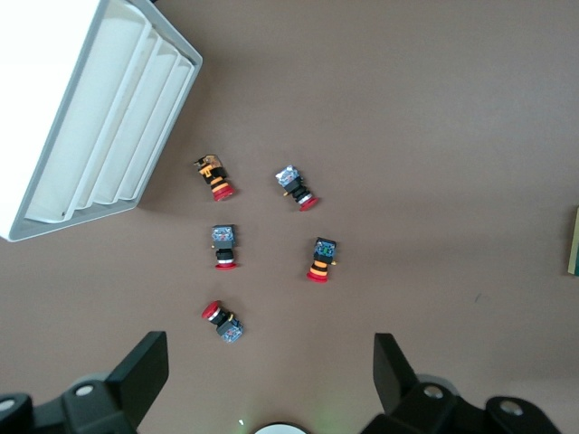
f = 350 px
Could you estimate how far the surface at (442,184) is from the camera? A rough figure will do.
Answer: 0.62 meters
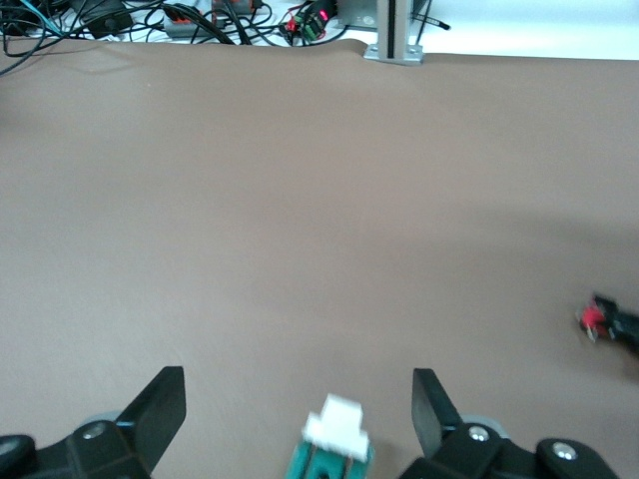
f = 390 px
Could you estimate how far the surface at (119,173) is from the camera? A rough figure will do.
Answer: 0.47 meters
